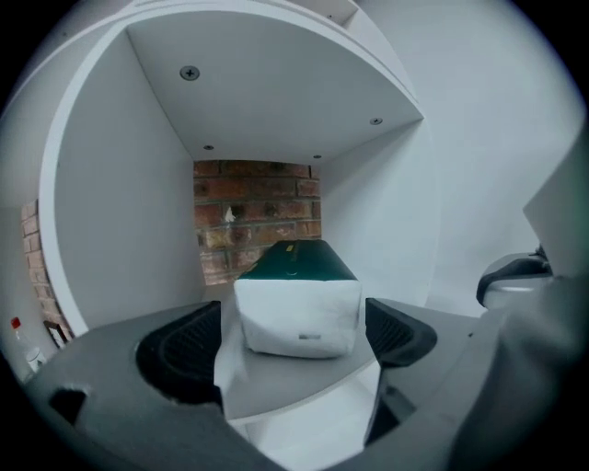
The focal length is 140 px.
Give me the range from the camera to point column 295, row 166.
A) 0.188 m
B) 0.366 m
B) 0.366 m
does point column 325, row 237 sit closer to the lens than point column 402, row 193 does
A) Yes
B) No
B) No
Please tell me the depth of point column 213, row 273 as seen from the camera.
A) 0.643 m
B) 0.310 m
B) 0.310 m
